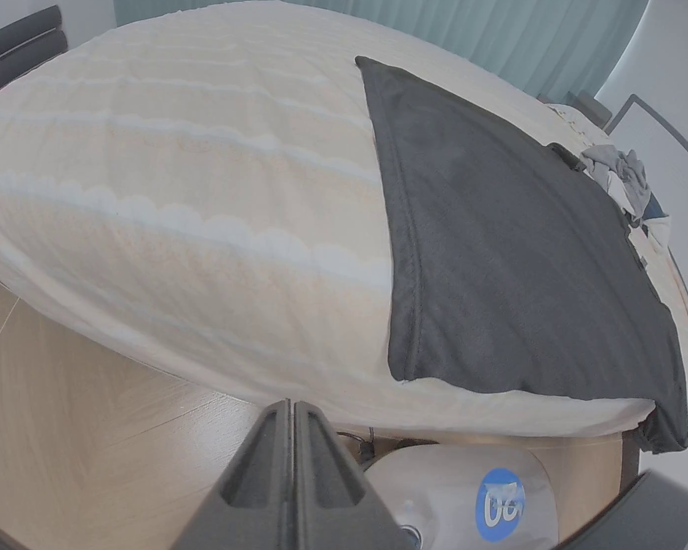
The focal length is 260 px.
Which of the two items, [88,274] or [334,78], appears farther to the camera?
[334,78]

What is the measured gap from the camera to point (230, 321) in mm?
141

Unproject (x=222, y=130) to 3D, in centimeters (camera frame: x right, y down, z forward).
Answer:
(-8.2, -10.4, 15.4)

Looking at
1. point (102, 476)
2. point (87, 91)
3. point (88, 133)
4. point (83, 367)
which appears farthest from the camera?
point (83, 367)

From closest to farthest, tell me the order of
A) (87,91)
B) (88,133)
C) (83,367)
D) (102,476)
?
(88,133) < (87,91) < (102,476) < (83,367)

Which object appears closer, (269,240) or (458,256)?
(269,240)

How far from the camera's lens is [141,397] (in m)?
0.368

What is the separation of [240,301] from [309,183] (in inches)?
3.24

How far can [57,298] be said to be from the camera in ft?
0.504

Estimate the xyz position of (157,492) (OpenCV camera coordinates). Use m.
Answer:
(-0.314, 0.404, 0.297)

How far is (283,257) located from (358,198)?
0.210ft

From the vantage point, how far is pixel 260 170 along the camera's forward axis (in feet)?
0.478

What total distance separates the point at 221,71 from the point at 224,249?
231 mm

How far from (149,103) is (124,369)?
49.3 centimetres

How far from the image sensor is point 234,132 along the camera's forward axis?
0.514 ft

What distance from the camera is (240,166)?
14.3 cm

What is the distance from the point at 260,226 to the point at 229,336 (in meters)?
0.076

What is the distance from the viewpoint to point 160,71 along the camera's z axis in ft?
0.608

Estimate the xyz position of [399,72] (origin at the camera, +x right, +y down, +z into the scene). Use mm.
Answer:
(88, -276, 305)

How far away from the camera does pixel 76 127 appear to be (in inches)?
4.57

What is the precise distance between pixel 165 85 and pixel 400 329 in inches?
11.23

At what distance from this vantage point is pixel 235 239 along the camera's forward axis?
0.125 meters

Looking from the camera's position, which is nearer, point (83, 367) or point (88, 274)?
point (88, 274)
